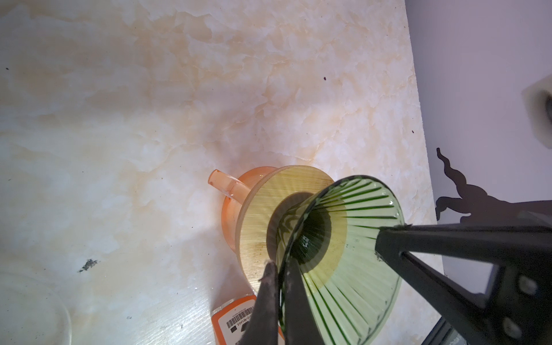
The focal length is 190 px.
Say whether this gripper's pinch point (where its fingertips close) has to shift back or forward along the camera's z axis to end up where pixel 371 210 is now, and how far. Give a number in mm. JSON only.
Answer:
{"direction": "forward", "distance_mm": 44}

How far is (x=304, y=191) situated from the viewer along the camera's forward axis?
150 millimetres

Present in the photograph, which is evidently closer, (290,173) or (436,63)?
(290,173)

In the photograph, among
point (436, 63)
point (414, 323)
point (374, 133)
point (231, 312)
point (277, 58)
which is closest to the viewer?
point (231, 312)

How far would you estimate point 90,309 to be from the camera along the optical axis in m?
0.167

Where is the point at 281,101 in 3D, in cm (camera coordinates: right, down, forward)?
(0.3, -7.8, 25.7)

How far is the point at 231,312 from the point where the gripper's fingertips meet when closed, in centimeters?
16.0

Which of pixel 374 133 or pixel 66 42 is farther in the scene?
pixel 374 133

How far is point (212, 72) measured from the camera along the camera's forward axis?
0.216 m

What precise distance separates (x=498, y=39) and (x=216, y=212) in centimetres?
55.8

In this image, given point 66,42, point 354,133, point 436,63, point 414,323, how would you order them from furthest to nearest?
point 436,63
point 414,323
point 354,133
point 66,42

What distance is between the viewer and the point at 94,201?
0.169 meters

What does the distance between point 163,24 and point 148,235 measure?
19.8 cm

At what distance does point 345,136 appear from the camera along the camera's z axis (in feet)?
1.022

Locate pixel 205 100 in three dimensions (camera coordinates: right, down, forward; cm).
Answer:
(-8.2, -6.6, 21.3)

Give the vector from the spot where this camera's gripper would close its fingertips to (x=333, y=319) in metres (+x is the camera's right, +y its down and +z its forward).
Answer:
(0.036, 0.045, 0.033)

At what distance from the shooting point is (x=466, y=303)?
107mm

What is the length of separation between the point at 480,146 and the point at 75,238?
2.149 feet

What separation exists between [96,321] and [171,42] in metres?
0.253

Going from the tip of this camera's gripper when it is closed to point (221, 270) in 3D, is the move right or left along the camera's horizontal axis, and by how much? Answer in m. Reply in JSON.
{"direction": "left", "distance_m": 0.065}

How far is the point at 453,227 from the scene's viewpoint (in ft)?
0.382

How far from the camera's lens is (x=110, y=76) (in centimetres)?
17.5

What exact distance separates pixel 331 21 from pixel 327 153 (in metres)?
0.194

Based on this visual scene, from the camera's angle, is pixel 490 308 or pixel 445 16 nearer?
pixel 490 308

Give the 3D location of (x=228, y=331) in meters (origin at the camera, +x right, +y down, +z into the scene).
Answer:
(-0.049, 0.152, 0.186)

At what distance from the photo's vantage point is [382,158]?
355mm

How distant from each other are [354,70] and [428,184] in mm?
300
